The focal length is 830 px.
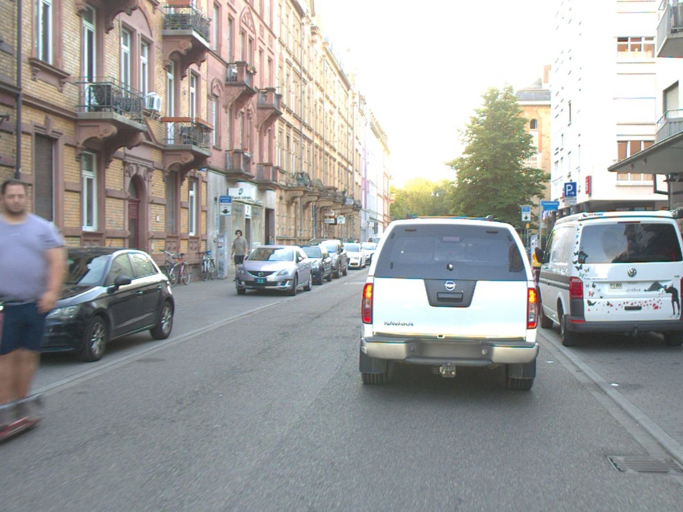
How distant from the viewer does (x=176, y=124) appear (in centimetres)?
2949

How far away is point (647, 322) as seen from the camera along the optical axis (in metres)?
11.9

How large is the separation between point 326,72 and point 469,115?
482 inches

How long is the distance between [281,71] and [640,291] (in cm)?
3879

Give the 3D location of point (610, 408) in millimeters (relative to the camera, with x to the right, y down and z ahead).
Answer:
(2613, 1413, 7965)

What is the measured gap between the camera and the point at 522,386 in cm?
858

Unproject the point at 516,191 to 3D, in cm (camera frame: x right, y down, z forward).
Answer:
(1266, -443, 5983)

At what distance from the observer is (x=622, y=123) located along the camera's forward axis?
3861cm

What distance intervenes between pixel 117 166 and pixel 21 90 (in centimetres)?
584

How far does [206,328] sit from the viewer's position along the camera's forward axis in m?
15.2

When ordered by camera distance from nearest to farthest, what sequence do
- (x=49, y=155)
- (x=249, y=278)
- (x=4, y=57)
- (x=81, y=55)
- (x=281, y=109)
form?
(x=4, y=57) < (x=49, y=155) < (x=81, y=55) < (x=249, y=278) < (x=281, y=109)

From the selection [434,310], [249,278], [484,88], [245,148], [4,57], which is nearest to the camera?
[434,310]

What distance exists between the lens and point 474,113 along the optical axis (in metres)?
63.8

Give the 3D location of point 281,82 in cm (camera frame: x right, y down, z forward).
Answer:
(-347, -955, 4837)

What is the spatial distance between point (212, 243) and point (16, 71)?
611 inches

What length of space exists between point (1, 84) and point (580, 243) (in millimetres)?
12185

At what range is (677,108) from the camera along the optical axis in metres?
20.6

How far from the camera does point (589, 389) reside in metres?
8.97

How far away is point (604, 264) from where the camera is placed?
1207 cm

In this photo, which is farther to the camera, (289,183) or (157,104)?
(289,183)

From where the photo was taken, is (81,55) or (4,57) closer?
(4,57)

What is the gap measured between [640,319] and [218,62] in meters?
25.6

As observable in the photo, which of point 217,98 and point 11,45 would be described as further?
point 217,98
